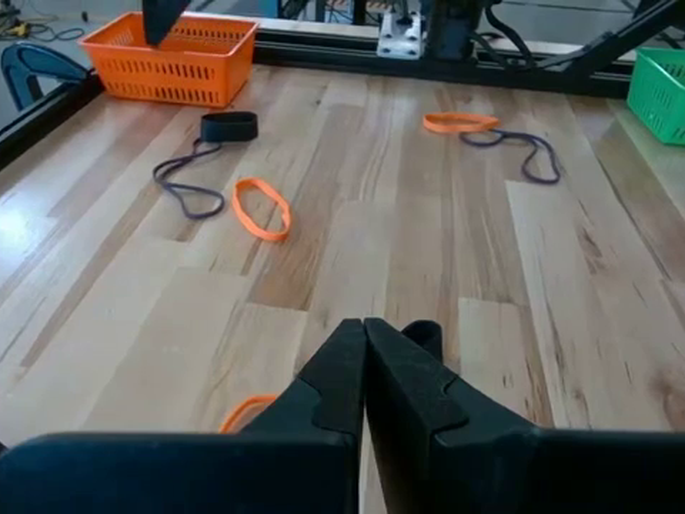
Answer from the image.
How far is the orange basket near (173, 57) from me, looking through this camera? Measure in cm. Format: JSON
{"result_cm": 43.2}
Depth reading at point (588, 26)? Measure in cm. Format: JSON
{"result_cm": 345.0}
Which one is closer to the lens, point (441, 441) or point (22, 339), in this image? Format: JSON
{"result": "point (441, 441)"}
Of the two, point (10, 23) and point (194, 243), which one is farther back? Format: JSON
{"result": "point (10, 23)"}
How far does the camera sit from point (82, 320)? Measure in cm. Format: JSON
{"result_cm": 25.6}
